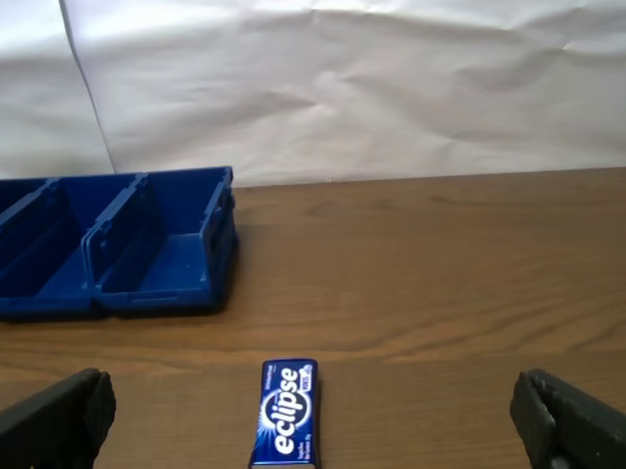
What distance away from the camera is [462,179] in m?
0.616

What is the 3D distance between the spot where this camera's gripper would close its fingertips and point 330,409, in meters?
0.210

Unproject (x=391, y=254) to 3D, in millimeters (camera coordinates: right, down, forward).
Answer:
(84, 22, 453)

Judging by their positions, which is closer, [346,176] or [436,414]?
[436,414]

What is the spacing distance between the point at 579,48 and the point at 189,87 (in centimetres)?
50.6

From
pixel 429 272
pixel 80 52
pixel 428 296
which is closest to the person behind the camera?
pixel 428 296

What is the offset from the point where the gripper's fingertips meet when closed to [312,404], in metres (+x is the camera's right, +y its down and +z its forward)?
(-0.002, 0.076, 0.170)

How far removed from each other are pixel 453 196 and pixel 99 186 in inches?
17.12

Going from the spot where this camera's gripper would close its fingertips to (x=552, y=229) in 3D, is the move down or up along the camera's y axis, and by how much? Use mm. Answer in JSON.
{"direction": "up", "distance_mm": 37}

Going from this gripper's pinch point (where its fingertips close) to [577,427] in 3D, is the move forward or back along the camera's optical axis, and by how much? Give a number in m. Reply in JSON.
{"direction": "back", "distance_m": 0.029}

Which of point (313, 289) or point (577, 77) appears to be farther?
point (577, 77)

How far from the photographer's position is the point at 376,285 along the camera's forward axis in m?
0.407

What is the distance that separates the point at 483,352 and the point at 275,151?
391mm

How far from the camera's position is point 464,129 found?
0.596 meters

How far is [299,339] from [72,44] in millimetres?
459

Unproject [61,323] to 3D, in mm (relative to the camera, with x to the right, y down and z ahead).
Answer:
(-226, 81, 384)

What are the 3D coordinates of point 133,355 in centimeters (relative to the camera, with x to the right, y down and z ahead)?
(-14.5, 9.8, 34.5)

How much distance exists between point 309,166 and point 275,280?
24.0 cm

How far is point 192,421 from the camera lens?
28.7 cm

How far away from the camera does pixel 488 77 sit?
560 mm

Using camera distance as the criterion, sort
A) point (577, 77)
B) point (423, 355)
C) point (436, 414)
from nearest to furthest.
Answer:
point (436, 414) → point (423, 355) → point (577, 77)

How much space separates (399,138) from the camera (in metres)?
0.598

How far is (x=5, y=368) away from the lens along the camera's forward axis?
13.41 inches

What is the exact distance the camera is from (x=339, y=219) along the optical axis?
1.729ft

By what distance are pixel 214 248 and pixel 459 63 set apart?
39.9 centimetres

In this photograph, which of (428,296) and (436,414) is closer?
(436,414)

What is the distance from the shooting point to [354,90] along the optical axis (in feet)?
1.842
